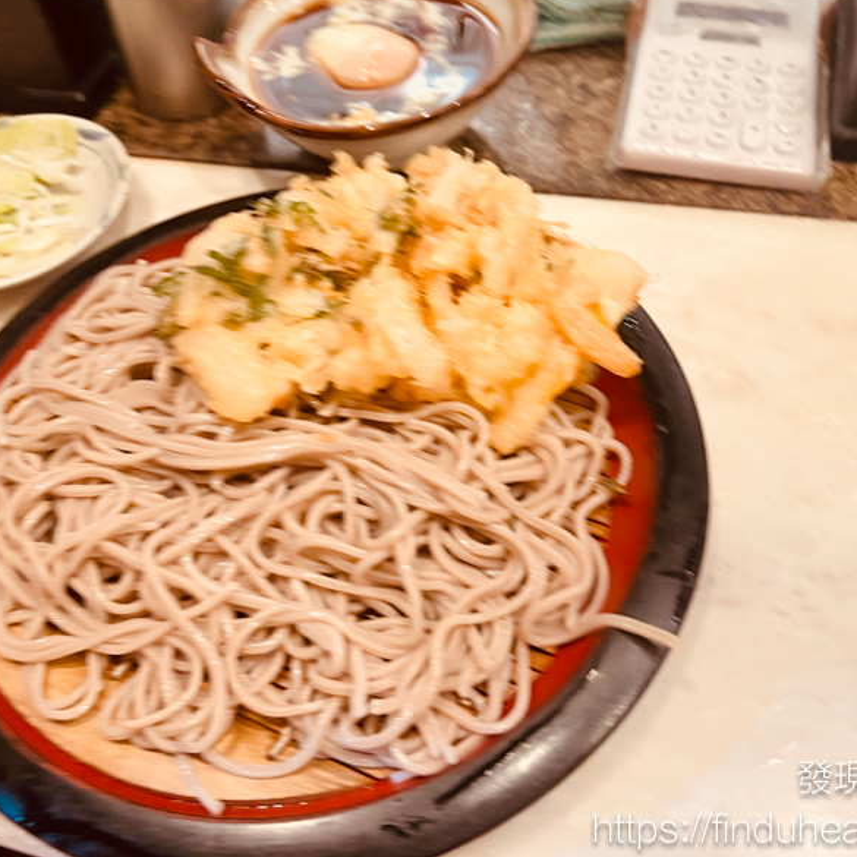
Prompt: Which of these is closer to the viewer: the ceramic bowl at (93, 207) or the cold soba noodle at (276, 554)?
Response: cold soba noodle

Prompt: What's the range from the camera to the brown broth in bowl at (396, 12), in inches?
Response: 16.5

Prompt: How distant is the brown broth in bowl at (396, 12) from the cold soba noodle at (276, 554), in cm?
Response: 25.2

